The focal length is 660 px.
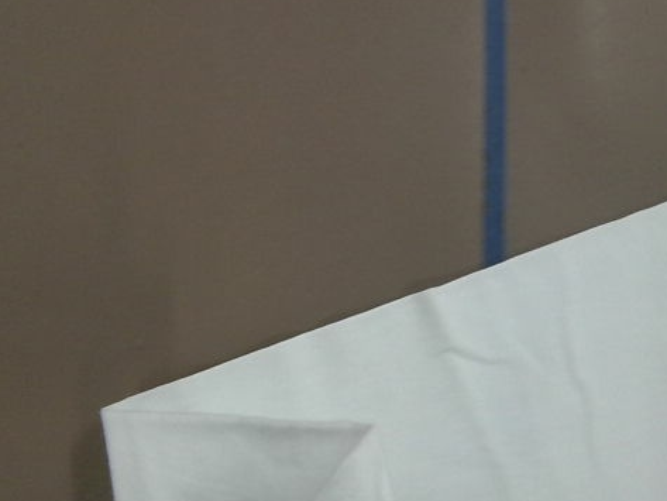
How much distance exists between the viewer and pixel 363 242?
0.889 ft

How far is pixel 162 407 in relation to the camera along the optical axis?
9.53 inches

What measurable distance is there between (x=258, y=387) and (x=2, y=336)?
0.096 metres

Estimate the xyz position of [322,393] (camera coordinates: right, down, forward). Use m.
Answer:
(-0.004, 0.055, 0.254)

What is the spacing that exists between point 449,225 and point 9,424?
186 millimetres

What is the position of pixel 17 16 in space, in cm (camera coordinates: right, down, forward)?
(-12.6, -9.4, 26.5)

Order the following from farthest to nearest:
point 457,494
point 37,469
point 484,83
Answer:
point 484,83 > point 457,494 > point 37,469

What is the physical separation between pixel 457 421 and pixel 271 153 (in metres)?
0.132

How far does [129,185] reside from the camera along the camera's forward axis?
0.850 ft

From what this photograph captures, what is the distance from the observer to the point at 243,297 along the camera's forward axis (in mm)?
258

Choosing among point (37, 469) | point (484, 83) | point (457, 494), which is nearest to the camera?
point (37, 469)

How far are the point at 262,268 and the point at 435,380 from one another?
0.270 feet

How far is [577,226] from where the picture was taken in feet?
0.945

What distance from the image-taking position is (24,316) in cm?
24.3

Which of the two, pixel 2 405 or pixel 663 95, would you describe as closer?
pixel 2 405

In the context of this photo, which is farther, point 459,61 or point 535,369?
point 459,61

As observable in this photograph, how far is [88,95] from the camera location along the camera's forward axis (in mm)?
263

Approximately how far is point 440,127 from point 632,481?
169 millimetres

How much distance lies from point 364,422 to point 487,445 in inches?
2.00

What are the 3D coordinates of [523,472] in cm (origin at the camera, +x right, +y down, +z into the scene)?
(7.6, 8.9, 26.0)

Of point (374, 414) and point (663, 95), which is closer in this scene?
point (374, 414)

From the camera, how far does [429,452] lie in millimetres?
255

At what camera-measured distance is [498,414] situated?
0.263m
